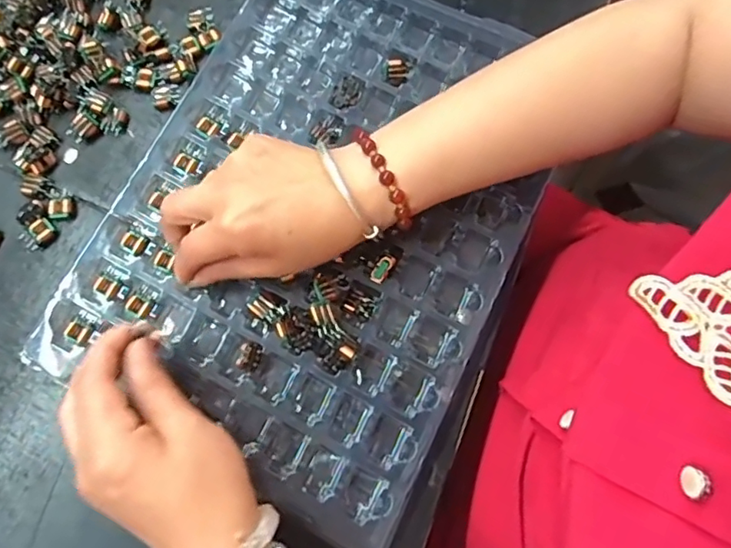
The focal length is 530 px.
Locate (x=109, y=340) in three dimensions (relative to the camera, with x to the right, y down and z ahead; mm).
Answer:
(-128, 33, 257)

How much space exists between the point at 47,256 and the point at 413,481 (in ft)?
0.874

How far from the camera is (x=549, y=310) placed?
1.287 feet

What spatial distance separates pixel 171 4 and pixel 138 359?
0.265 metres

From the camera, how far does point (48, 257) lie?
1.064 ft

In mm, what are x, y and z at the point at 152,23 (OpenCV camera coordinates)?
(-155, -183, 360)

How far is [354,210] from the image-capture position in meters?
0.275

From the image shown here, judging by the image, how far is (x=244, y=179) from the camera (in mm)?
266

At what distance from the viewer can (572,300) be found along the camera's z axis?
0.380 metres

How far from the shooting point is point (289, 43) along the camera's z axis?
0.355m

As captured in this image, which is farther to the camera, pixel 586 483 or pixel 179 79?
pixel 179 79

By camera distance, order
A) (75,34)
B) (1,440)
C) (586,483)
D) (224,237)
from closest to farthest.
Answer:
(586,483) → (224,237) → (1,440) → (75,34)

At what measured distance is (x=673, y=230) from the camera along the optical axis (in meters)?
0.366

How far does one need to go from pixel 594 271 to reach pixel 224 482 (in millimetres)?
275

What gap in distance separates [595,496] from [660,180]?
0.305m

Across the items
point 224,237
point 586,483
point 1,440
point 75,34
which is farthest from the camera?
point 75,34

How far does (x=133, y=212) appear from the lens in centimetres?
32.5

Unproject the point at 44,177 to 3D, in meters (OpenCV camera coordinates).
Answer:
(-0.215, -0.064, 0.330)

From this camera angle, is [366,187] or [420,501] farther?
[420,501]

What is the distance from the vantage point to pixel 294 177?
0.899 feet

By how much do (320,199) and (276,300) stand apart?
0.080 m

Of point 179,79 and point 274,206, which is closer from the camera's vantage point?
point 274,206

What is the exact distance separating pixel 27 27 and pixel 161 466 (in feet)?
1.056
